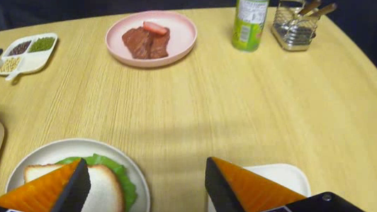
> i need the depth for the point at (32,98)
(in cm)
38.0 cm
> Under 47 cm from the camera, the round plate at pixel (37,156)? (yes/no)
yes
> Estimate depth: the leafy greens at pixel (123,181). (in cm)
27.8 cm
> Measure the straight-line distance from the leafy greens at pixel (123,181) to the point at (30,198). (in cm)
19.8 cm
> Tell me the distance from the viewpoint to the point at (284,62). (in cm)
46.7 cm
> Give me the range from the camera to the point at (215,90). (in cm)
41.1 cm
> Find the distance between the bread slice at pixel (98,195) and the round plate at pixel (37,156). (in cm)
12.2 cm
